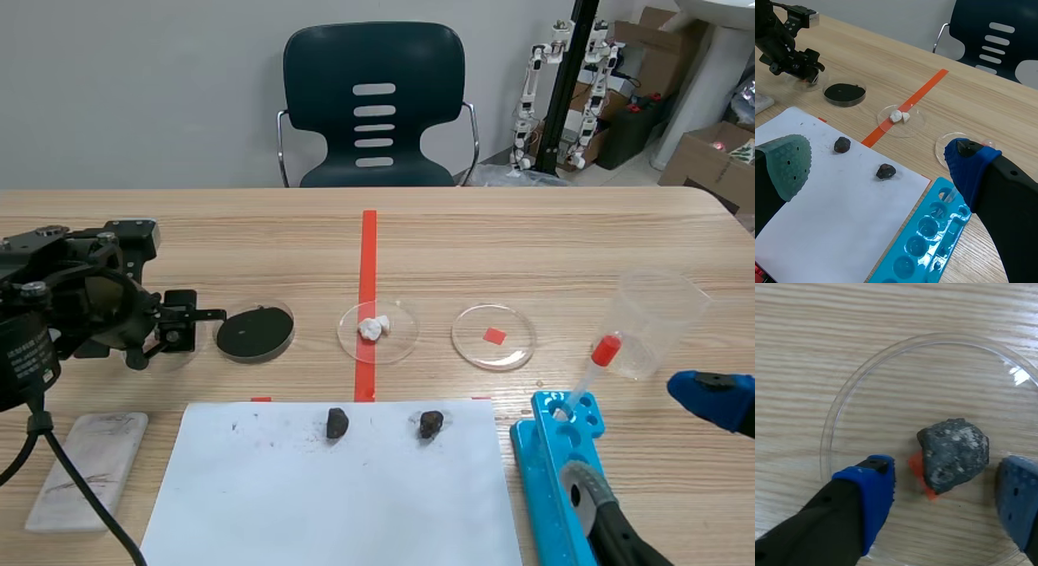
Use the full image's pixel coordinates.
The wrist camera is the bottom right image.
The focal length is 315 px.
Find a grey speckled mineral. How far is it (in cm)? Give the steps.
Position in the image: (953, 454)
Endpoints: (934, 424), (963, 482)
Size in the image = sqrt((963 - 934)^2 + (482 - 424)^2) = 65 px
Physical size ≈ 2.1 cm
Depth = focal length * physical size / size in the image = 315 * 2.1 / 65 = 10.2 cm
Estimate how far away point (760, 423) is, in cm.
12.7
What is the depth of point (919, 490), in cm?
12.5
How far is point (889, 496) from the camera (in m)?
0.13
